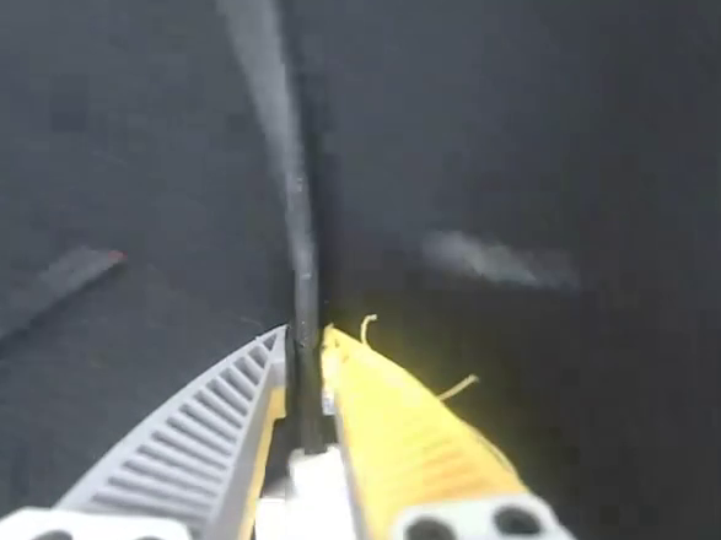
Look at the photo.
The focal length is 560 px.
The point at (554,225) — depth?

11.7 centimeters.

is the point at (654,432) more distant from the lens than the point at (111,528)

Yes.

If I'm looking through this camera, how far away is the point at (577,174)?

11.5 centimeters.

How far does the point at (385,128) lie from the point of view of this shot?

11.1 centimeters.

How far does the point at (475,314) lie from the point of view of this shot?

12.0 centimeters.

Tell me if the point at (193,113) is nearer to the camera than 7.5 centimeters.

No.

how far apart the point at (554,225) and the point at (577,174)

1.1 centimeters.

